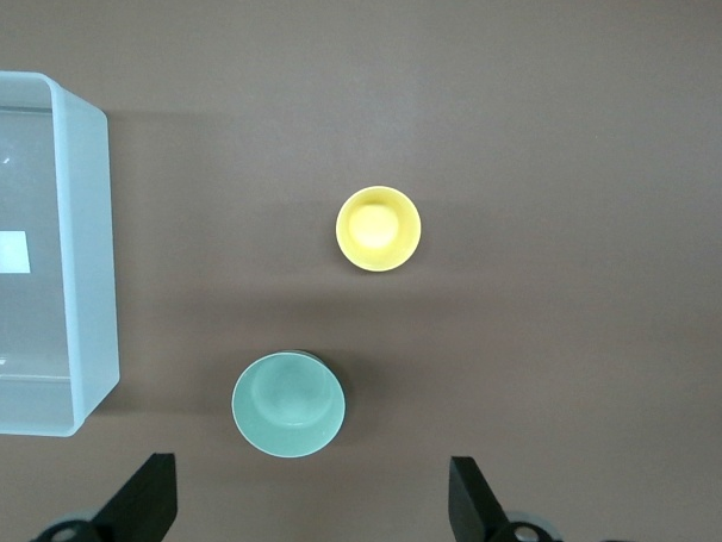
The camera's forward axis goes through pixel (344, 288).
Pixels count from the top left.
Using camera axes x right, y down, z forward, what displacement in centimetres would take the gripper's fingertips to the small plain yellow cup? [4.8, -13.5, 33.0]
